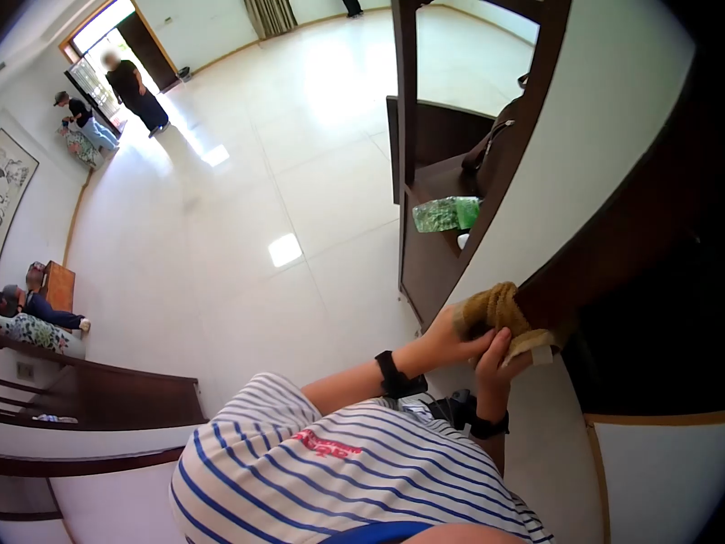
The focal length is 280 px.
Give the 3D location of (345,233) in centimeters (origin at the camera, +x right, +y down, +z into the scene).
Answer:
(-9.9, -22.4, 159.5)

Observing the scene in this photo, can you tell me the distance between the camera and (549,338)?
0.230 meters

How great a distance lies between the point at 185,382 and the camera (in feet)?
4.212

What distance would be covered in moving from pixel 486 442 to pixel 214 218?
6.882ft

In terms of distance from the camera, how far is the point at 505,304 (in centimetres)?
28.6

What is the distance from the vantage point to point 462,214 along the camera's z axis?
0.599 meters

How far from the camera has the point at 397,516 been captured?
141 mm

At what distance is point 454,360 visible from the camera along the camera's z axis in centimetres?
33.3

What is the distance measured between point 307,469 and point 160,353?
187.9cm

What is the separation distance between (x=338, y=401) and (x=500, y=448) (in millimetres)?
270

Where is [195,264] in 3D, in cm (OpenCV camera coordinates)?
(-117.4, -6.9, 171.4)

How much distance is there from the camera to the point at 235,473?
5.09 inches

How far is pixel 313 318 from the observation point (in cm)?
150.1

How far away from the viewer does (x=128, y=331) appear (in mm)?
1532

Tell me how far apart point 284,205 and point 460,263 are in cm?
146.9

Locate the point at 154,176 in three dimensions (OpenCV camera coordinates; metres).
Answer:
(-2.522, -1.234, 2.581)

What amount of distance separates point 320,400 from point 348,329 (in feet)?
3.662
